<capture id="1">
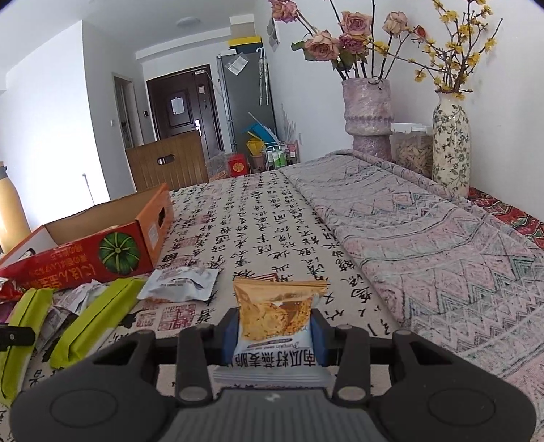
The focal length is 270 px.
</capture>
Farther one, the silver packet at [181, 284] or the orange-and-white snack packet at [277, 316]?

the silver packet

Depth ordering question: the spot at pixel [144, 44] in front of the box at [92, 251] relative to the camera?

nope

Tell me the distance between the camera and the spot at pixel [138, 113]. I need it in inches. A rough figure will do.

~147 inches

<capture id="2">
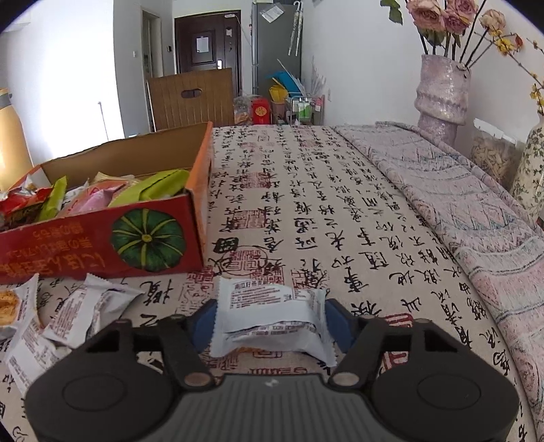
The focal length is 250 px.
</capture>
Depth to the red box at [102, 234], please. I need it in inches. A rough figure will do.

~6 inches

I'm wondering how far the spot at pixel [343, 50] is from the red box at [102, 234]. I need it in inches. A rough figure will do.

~64 inches

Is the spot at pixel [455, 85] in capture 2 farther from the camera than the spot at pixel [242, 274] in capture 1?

yep

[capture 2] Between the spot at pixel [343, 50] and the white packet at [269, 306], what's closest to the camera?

the white packet at [269, 306]

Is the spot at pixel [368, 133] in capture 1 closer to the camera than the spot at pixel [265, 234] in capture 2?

nope

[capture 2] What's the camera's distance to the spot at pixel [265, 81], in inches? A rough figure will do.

~95 inches

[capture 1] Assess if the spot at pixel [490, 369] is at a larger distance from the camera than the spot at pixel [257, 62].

nope

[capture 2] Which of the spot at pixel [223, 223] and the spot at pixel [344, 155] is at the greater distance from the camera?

the spot at pixel [344, 155]

